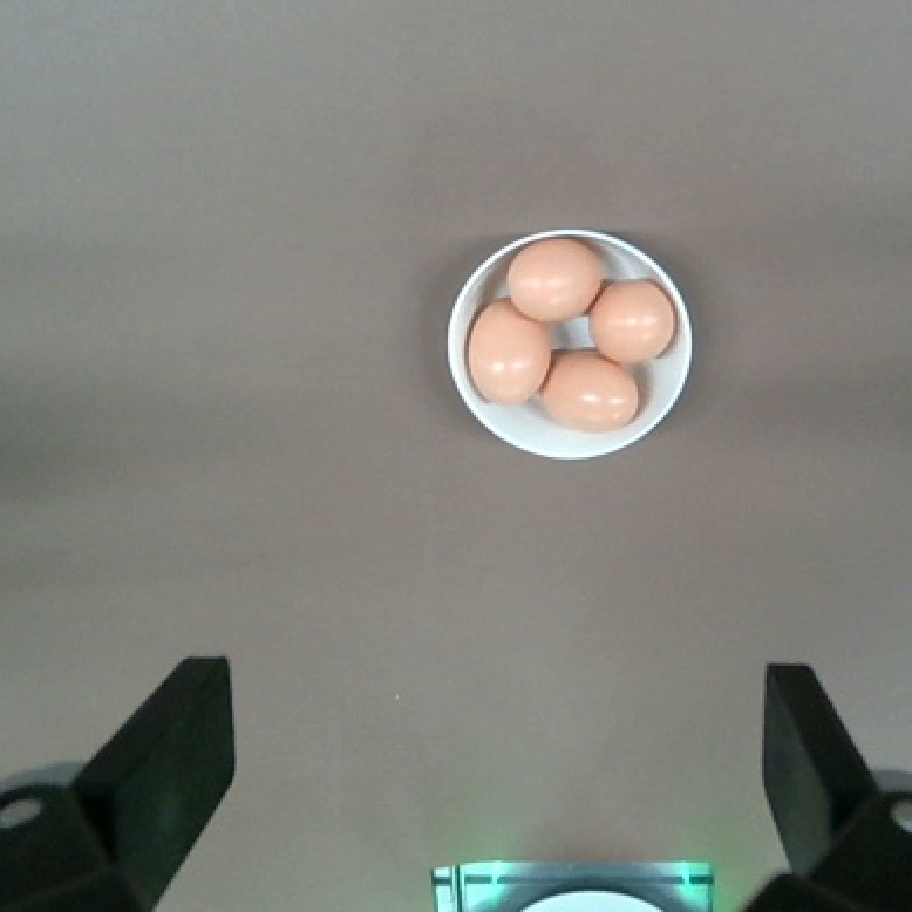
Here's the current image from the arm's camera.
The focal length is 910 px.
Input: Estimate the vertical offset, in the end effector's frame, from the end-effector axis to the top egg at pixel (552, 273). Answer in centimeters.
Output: You'd move 6.6cm up.
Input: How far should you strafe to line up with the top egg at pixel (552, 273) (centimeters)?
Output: 0.7cm to the right, roughly.
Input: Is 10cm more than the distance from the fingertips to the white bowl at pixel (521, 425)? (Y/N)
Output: N
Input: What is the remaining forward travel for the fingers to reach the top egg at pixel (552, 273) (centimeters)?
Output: Around 27.5cm forward.
